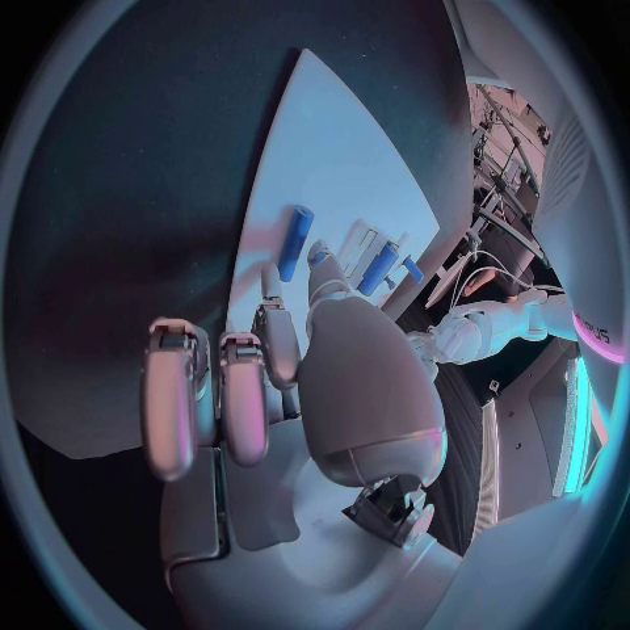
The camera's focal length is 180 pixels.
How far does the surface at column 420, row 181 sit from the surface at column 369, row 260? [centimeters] roughly 11.1 centimeters
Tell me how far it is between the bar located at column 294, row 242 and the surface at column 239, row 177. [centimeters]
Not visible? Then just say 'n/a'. ~5.2 centimeters
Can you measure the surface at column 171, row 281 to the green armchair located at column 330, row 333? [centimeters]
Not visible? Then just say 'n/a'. n/a
